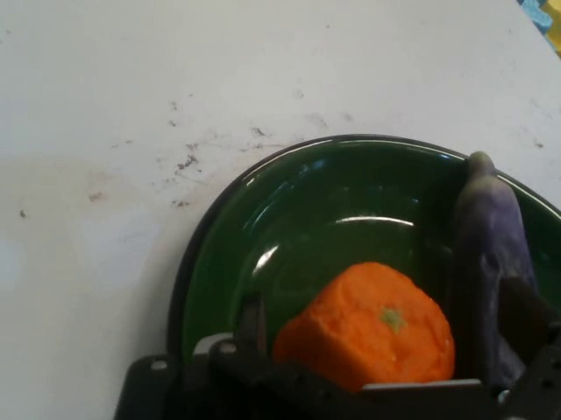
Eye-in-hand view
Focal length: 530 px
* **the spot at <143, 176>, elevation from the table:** 0.000 metres
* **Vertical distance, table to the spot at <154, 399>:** 0.090 metres
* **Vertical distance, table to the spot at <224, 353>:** 0.083 metres
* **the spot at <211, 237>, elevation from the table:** 0.032 metres
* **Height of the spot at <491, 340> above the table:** 0.039 metres
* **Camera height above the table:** 0.201 metres
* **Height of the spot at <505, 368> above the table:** 0.039 metres
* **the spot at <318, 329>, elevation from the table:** 0.045 metres
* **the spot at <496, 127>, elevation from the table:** 0.000 metres
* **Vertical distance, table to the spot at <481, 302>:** 0.037 metres
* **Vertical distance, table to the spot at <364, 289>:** 0.050 metres
